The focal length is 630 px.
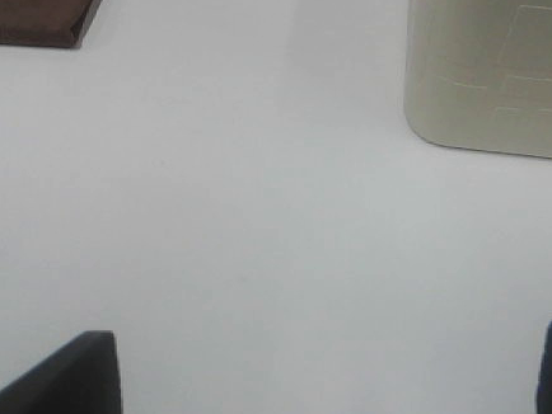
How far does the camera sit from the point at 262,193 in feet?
1.33

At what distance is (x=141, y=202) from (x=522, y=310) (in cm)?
23.7

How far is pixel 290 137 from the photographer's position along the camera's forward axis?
43.2 centimetres

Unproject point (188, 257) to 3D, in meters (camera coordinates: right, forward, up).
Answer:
(-0.051, 0.381, -0.030)

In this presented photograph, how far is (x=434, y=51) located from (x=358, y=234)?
0.12 m

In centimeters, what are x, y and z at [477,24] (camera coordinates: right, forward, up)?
(10.6, 32.9, 9.6)

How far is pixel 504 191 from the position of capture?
15.88 inches

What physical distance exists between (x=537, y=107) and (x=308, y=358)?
20.0 cm

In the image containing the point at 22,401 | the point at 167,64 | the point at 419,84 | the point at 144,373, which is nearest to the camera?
the point at 22,401

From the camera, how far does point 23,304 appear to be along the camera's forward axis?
0.37m

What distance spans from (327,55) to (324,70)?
1.6 centimetres

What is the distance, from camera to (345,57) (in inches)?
18.66

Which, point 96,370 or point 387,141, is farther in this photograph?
point 387,141

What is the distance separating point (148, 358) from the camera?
13.68 inches

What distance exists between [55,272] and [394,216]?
0.668ft

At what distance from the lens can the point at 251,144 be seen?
1.407 ft

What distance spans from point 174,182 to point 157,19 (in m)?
0.16

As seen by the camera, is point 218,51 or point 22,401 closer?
point 22,401

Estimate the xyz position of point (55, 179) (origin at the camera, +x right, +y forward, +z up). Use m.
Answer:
(-0.138, 0.415, 0.017)

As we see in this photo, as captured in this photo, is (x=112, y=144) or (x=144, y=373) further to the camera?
(x=112, y=144)

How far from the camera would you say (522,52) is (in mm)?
338

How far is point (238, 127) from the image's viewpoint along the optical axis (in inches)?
17.22

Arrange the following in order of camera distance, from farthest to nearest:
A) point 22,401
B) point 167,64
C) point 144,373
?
point 167,64, point 144,373, point 22,401
